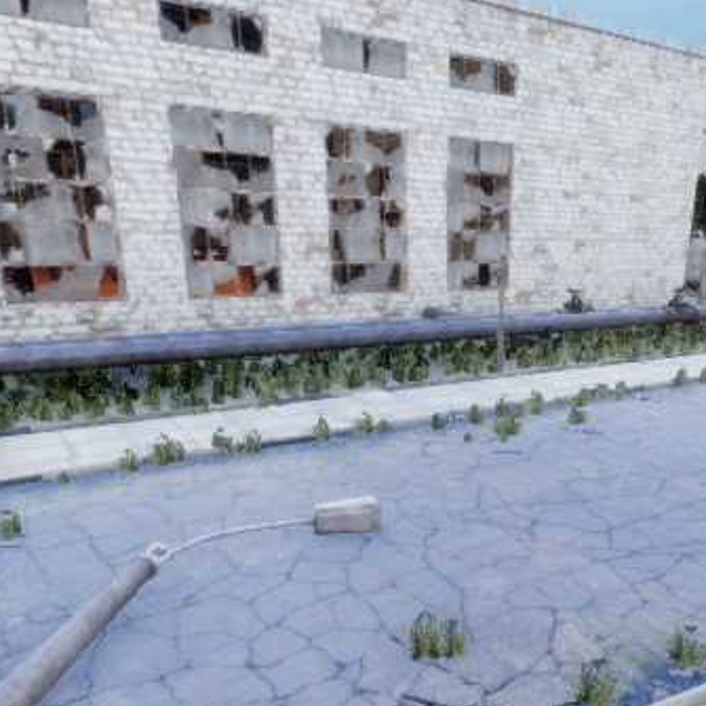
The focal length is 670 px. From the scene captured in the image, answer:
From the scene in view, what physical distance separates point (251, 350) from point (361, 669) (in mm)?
12532

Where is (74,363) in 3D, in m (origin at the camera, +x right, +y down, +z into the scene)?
(-5.93, 0.39, 16.15)

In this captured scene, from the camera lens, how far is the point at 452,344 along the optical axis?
22233mm

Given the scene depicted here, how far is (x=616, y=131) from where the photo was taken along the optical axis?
27505mm

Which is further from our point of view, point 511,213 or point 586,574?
point 511,213

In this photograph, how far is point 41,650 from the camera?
5920 millimetres

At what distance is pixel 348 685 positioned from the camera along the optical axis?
5.56m

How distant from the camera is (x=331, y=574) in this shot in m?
7.63

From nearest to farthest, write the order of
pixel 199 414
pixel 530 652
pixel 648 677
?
1. pixel 648 677
2. pixel 530 652
3. pixel 199 414

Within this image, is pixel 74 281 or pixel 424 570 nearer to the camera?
pixel 424 570

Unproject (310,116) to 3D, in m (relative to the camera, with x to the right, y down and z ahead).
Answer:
(-1.04, -6.89, 22.30)

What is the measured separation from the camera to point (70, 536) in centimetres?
905

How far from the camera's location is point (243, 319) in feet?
72.8

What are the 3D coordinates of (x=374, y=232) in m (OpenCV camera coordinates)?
(1.40, -6.09, 37.53)

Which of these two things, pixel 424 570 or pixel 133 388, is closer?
pixel 424 570

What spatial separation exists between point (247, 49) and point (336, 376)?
68.2 feet

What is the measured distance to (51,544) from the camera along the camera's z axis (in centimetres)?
882

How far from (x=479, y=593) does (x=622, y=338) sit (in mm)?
19443

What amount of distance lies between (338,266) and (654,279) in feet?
60.3

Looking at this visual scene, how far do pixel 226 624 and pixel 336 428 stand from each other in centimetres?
669

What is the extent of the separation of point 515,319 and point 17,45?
47.4ft

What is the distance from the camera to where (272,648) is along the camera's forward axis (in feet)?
20.4

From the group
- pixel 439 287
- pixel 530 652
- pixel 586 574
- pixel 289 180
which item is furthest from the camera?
pixel 439 287
